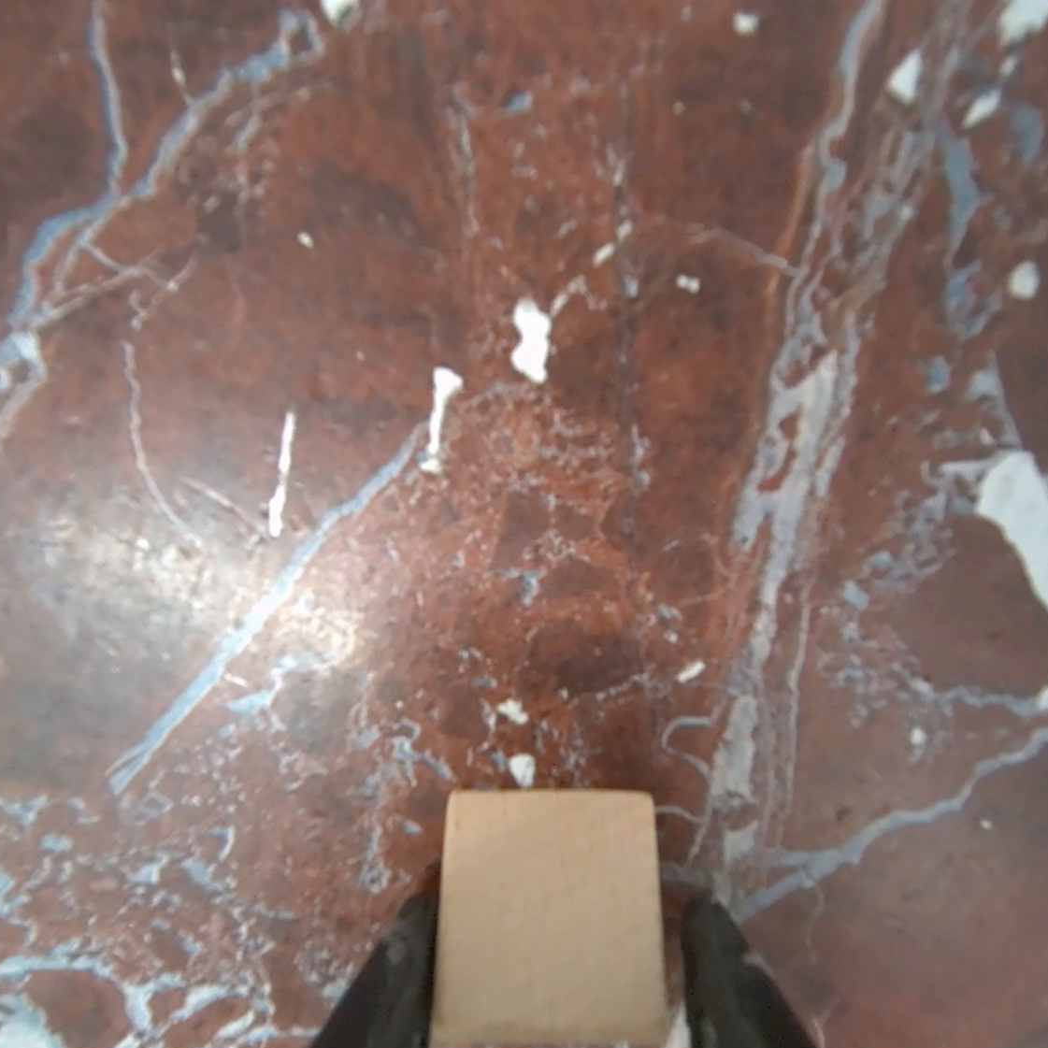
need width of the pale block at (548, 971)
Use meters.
approx. 0.029m
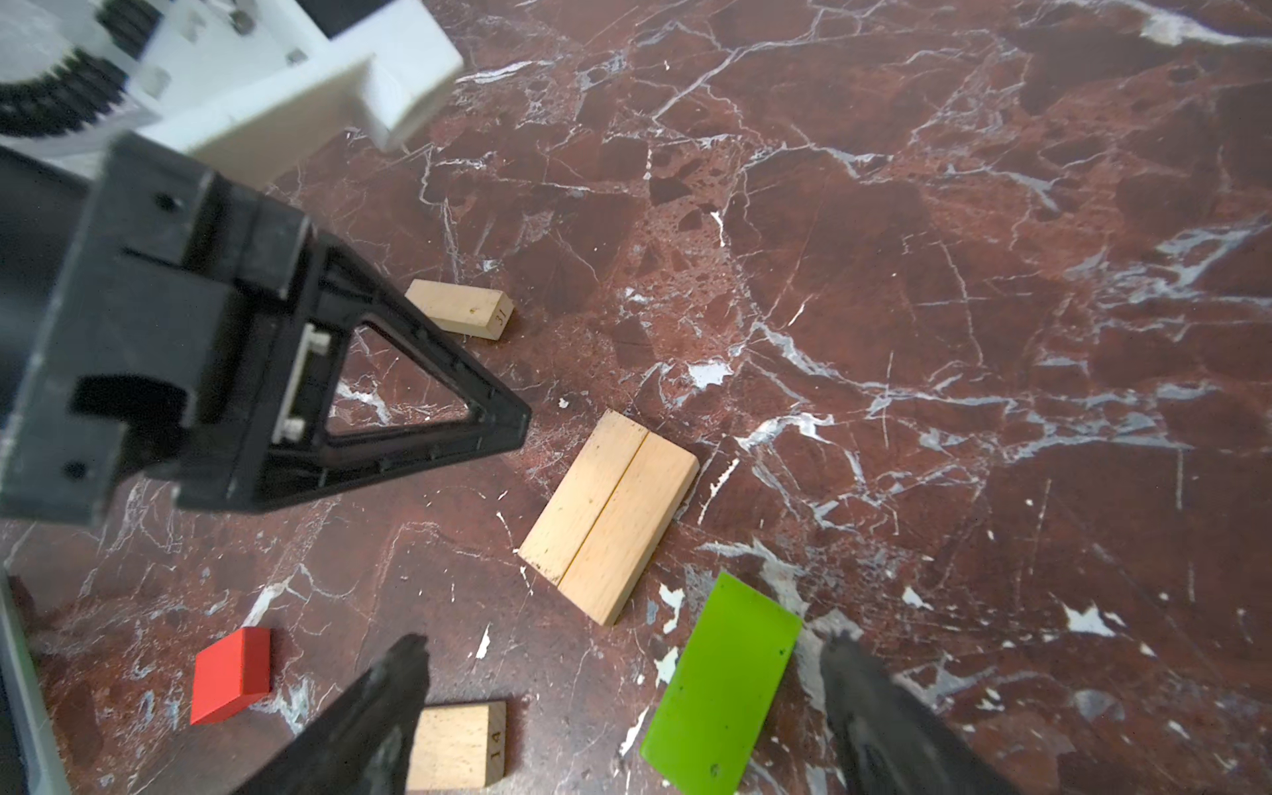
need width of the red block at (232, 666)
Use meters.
approx. 0.036m
